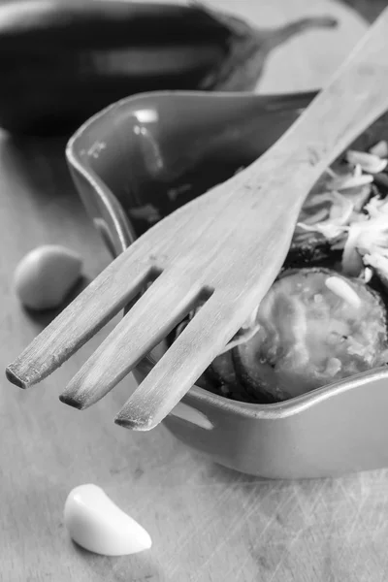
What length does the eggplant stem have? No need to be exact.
Taking its longest dimension, the eggplant stem measures about 3 inches.
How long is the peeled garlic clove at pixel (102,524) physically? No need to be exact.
The length of the peeled garlic clove at pixel (102,524) is about 1 inch.
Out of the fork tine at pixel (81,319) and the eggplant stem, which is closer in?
Out of the fork tine at pixel (81,319) and the eggplant stem, closest to the camera is the fork tine.
